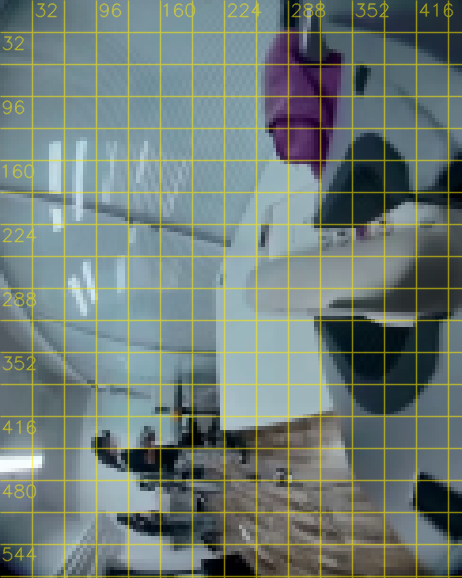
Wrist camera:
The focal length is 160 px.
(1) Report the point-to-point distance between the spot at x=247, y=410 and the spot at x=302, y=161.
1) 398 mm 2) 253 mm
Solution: 1)
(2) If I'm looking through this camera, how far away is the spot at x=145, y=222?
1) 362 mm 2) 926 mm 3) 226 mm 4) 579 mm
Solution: 4)
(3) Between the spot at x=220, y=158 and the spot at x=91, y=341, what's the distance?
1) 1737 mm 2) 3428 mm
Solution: 1)
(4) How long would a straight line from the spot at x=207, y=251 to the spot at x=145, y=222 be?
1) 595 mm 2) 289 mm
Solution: 2)
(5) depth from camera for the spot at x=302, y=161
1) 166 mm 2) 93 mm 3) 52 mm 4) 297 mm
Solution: 2)
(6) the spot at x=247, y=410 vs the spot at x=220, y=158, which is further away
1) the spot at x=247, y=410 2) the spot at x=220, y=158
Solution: 2)
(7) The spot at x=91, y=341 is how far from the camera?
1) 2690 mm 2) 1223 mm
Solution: 2)
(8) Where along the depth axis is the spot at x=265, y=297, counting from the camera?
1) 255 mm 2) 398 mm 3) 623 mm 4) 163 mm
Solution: 4)
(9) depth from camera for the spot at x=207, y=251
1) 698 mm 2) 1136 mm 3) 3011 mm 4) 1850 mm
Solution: 1)
